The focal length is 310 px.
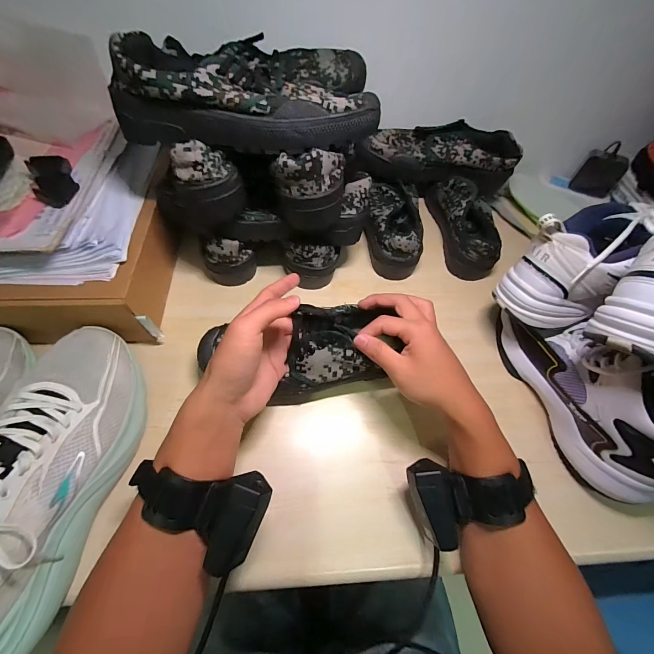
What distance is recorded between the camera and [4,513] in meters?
0.219

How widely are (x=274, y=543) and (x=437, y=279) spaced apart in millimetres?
398

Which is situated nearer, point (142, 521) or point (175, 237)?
point (142, 521)

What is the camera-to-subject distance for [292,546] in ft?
0.969

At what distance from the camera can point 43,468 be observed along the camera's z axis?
25.3cm

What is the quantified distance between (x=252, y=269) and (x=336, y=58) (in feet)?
0.995

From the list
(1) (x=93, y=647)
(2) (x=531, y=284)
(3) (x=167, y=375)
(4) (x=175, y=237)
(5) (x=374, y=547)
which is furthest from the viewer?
(4) (x=175, y=237)

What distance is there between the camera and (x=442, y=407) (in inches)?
10.87

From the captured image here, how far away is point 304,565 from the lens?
11.42 inches

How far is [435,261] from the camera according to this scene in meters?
0.499

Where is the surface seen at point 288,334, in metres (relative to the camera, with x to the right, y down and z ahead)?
(-0.041, 0.008, 0.328)

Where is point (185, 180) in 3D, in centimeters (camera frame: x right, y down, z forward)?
(-14.0, -14.5, 30.8)

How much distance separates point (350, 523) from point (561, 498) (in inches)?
9.61

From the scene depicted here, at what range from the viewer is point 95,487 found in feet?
0.931

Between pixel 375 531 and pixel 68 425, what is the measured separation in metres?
0.309

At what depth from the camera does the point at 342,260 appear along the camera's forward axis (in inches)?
19.16

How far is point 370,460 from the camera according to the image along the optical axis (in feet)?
1.122

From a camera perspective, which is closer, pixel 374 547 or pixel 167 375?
pixel 374 547

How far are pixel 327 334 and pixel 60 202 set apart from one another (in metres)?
0.323

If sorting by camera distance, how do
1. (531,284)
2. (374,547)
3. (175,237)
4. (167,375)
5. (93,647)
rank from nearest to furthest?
(93,647), (374,547), (531,284), (167,375), (175,237)

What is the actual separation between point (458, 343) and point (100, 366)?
0.439 meters

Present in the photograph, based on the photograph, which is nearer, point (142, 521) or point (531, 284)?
point (142, 521)

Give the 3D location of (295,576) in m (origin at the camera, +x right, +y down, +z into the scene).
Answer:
(-0.029, 0.230, 0.286)
